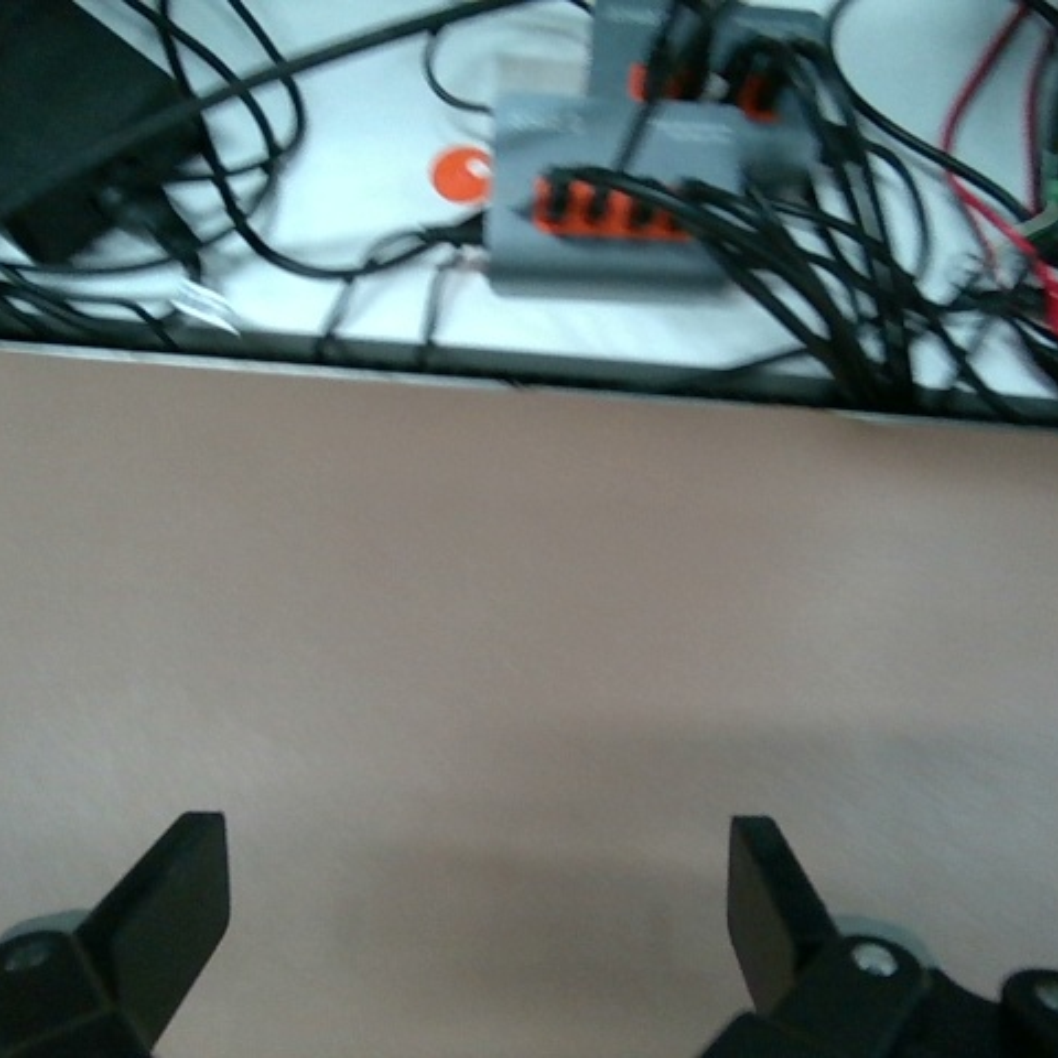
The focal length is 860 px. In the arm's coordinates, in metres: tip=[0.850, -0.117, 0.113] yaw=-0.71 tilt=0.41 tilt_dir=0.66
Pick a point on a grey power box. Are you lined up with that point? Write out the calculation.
Grey power box: at (547, 133)
Where the gripper would land: (473, 842)
Error right in the image: about 0.027 m
Error up in the image: about 0.246 m
Image right, in the arm's axes = (cos(yaw), sin(yaw)) = (cos(-0.71), sin(-0.71)) = (0.758, -0.652)
Image up, in the arm's axes = (-sin(yaw), cos(yaw)) = (0.652, 0.758)
Move = error right * image right + error up * image up = 0.027 * (0.758, -0.652) + 0.246 * (0.652, 0.758) = (0.181, 0.169) m
New position = tip + move = (0.850, -0.117) + (0.181, 0.169) = (1.031, 0.052) m
Distance to move = sqrt(0.181^2 + 0.169^2) = 0.248 m
Lined up (within 0.02 m)? 0.248 >= 0.02, so no
